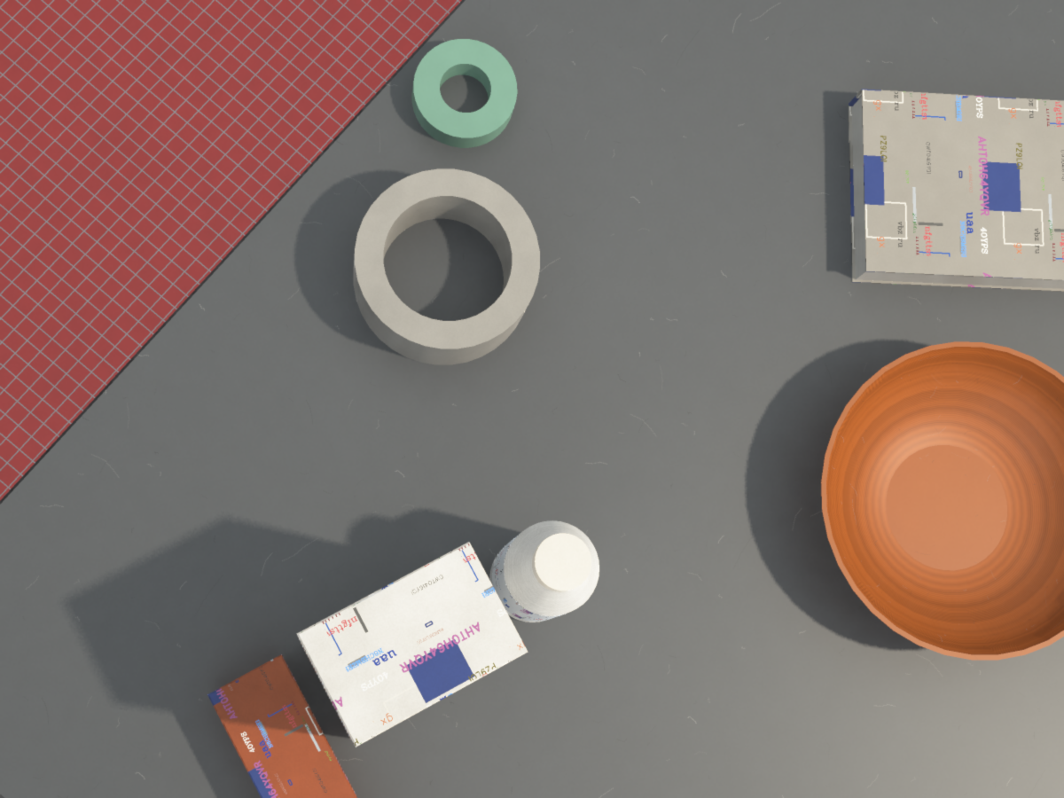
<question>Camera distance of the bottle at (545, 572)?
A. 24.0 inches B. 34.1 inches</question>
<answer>B. 34.1 inches</answer>
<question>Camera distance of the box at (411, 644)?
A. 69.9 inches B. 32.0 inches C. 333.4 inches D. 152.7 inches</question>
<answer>B. 32.0 inches</answer>
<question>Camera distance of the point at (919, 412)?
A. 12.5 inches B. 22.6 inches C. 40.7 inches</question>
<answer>C. 40.7 inches</answer>
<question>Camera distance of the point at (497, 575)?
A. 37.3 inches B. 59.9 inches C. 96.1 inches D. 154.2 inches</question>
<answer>A. 37.3 inches</answer>
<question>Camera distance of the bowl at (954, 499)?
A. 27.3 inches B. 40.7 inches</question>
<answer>B. 40.7 inches</answer>
